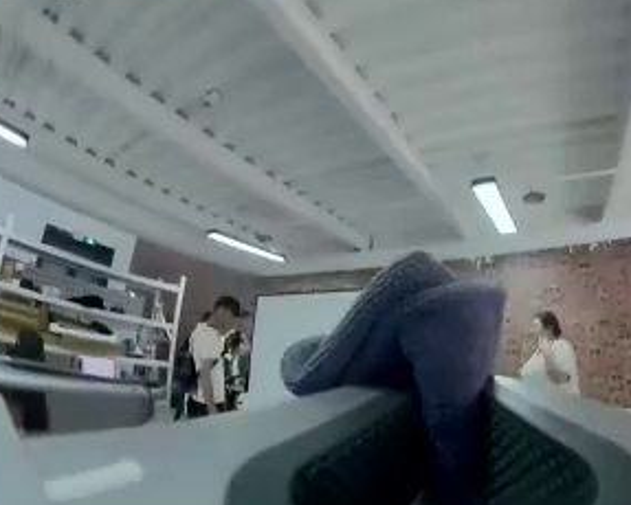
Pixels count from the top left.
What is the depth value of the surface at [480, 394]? Approx. 3.4 inches
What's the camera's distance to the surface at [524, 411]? Approx. 2.7 inches
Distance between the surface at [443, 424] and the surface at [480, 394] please Approx. 0.6 inches
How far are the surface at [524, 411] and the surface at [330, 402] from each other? Approx. 1.9 inches
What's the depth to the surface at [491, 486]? Approx. 3.2 inches
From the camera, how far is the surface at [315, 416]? Approx. 3.1 inches
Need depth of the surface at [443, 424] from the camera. Approx. 3.5 inches
